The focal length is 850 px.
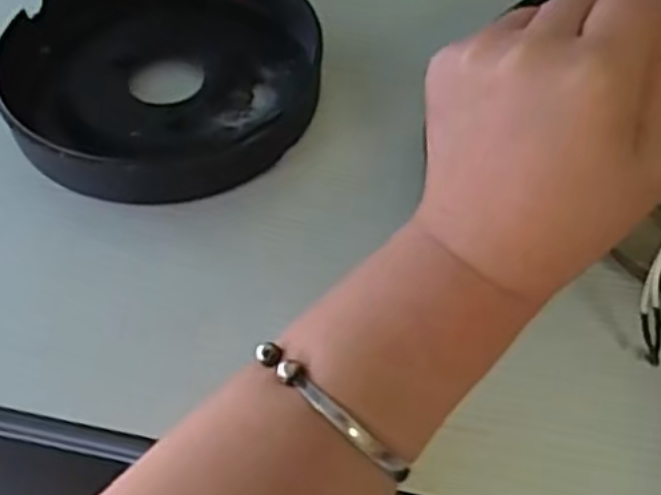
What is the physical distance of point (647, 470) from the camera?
30.7 cm

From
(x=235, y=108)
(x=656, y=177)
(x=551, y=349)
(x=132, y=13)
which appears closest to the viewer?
(x=656, y=177)

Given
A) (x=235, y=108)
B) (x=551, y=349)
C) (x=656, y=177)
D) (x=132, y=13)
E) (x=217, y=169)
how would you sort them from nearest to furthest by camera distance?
(x=656, y=177) < (x=551, y=349) < (x=217, y=169) < (x=235, y=108) < (x=132, y=13)

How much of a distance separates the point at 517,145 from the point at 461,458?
0.12 meters

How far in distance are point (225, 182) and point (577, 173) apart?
0.596ft

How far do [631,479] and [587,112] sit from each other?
0.14 metres

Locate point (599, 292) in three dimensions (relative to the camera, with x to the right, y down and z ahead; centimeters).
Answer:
(10.8, 1.8, 34.4)

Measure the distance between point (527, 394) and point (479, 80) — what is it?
13.1 centimetres

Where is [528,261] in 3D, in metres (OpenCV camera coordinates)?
(0.060, 0.004, 0.259)

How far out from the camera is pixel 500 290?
0.862 ft

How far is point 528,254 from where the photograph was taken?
0.844ft

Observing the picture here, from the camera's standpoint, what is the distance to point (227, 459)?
10.26 inches

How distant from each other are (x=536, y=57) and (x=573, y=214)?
0.154ft

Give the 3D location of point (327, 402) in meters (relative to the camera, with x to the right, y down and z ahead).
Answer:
(-0.001, 0.047, 0.262)

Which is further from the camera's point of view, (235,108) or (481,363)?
(235,108)

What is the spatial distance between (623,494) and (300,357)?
13.0 cm

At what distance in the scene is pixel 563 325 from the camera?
1.115 feet

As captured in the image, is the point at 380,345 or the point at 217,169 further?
the point at 217,169

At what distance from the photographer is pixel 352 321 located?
10.46 inches

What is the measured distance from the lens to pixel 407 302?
0.863 feet

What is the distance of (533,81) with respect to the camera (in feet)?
0.78

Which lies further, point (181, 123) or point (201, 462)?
point (181, 123)

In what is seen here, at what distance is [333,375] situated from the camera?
0.26m
